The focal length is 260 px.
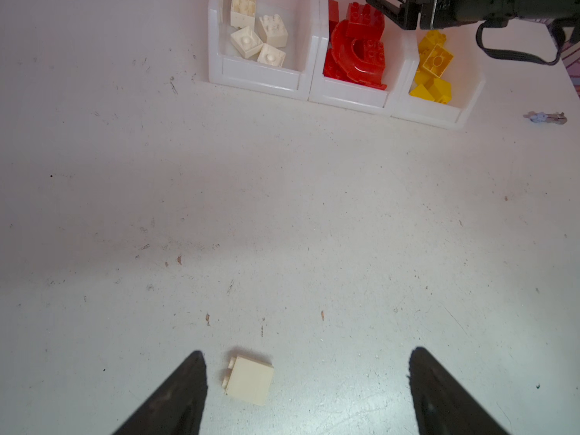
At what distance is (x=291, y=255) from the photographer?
302 mm

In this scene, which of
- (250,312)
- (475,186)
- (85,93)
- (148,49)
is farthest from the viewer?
(475,186)

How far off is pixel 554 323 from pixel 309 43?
495 millimetres

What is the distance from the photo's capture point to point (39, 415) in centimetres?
22.3

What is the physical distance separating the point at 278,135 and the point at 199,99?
10.4cm

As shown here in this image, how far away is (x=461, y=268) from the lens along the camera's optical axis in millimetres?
346

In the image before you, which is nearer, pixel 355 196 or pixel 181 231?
pixel 181 231

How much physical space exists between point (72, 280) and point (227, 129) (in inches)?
8.40

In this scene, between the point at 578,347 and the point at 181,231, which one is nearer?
the point at 181,231

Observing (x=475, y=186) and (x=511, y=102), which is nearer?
(x=475, y=186)

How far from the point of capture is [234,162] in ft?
1.042

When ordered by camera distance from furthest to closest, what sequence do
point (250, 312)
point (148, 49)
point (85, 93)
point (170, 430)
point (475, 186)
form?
point (475, 186) > point (148, 49) > point (85, 93) > point (250, 312) > point (170, 430)

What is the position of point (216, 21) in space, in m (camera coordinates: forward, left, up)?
(0.281, 0.077, 0.194)

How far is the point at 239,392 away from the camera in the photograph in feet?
0.797

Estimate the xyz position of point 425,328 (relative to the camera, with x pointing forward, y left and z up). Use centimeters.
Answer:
(31.2, -16.8, -12.8)

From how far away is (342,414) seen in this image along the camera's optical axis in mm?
268

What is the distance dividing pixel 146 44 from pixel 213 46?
106 mm

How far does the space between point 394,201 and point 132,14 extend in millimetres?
408

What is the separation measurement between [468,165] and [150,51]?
474mm

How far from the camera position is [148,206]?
0.284 m

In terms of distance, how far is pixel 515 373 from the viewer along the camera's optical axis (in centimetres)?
32.1

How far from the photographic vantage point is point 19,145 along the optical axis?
27.4 centimetres

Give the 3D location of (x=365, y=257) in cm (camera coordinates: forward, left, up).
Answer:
(32.0, -9.5, -4.7)
